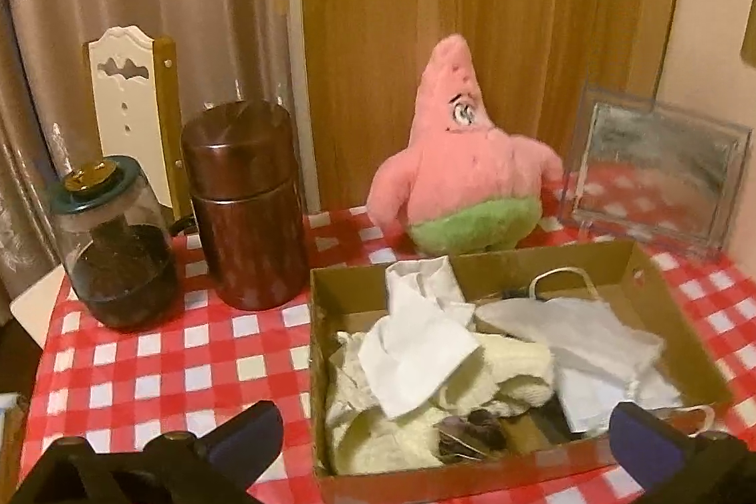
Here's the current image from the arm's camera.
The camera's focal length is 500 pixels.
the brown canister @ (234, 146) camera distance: 39 centimetres
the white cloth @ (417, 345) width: 11 centimetres
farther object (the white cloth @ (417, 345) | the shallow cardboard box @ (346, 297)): the shallow cardboard box
